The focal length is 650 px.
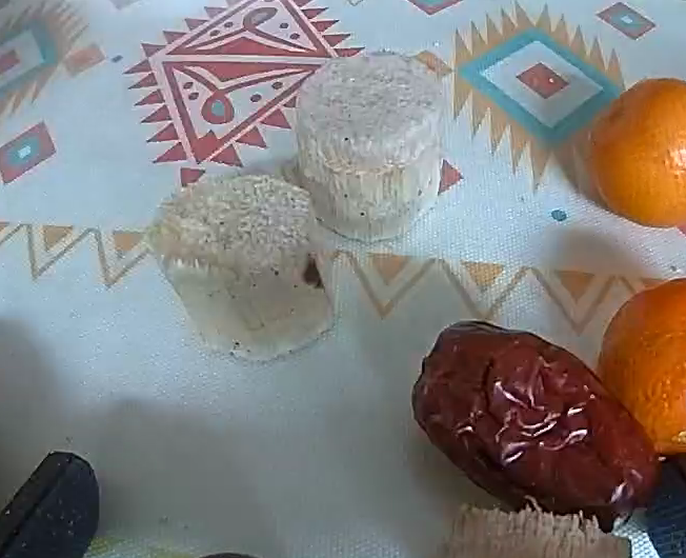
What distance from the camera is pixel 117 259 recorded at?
0.488 ft

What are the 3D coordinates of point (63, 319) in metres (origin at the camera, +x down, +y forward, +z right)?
(0.009, 0.139, -0.064)

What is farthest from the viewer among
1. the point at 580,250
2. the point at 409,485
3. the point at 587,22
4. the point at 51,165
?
the point at 587,22

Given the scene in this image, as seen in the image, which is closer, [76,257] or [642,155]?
[642,155]

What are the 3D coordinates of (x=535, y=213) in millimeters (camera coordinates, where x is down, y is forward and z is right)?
(-16, 152, 47)

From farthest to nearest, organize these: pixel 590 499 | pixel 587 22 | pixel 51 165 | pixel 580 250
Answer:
1. pixel 587 22
2. pixel 51 165
3. pixel 580 250
4. pixel 590 499

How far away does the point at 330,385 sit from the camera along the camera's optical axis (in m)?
0.128

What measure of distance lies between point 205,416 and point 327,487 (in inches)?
1.12

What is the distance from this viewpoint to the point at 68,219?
157mm

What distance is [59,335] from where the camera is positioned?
0.137m

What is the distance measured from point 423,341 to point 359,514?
0.127 ft

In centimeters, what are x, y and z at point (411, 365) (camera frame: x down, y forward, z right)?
(1.8, 13.0, 1.4)

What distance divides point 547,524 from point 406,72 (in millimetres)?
98

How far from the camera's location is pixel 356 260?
5.74 inches

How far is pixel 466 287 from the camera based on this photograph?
0.140 m

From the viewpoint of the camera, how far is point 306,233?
120mm

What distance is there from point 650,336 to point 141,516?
0.098 meters

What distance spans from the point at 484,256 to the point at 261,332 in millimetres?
54

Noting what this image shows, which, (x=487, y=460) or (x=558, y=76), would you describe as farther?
(x=558, y=76)

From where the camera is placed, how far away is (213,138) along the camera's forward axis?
17.1cm

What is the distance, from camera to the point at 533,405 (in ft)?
0.319

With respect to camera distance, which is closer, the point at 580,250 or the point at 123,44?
the point at 580,250

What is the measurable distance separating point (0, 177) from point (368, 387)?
4.84 inches
